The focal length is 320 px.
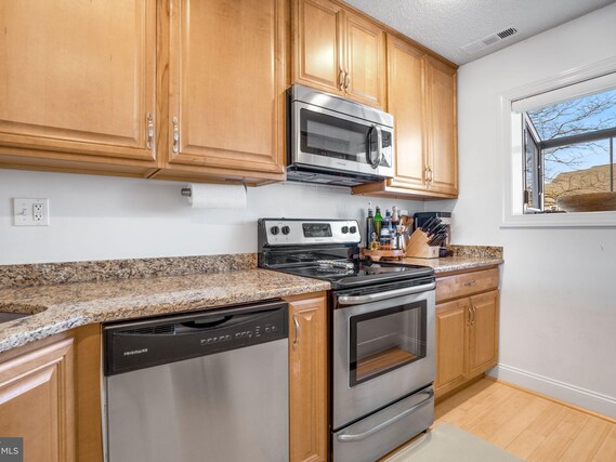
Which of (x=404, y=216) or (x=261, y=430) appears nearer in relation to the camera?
(x=261, y=430)

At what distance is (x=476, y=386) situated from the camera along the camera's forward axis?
7.85ft

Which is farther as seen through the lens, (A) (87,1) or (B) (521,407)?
(B) (521,407)

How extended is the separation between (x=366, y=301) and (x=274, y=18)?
1455 mm

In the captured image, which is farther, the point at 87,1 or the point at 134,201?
the point at 134,201

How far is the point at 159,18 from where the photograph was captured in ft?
4.15

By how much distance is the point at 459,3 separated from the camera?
6.24ft

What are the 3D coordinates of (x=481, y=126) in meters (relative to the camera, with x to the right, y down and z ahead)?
(1.36, -0.83, 2.58)

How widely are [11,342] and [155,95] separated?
3.24ft

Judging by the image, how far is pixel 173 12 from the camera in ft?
4.23

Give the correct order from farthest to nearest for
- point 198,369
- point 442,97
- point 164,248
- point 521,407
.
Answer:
point 442,97 > point 521,407 > point 164,248 > point 198,369

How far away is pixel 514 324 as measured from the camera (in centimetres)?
242

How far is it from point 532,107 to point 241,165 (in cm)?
217

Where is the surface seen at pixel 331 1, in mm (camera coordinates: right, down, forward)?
(132, -1304, 1821)

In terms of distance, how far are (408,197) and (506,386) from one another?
5.15ft

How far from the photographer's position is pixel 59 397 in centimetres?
83

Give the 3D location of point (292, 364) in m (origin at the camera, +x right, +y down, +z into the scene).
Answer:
(-0.06, 0.54, 1.28)

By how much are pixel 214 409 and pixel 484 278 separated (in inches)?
80.1

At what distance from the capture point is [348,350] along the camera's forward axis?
4.69 ft

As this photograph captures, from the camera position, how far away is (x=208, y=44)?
1379 millimetres

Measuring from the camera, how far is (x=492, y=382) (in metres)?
2.46

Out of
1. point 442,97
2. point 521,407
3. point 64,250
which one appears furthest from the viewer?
point 442,97

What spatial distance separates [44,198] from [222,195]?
0.74m
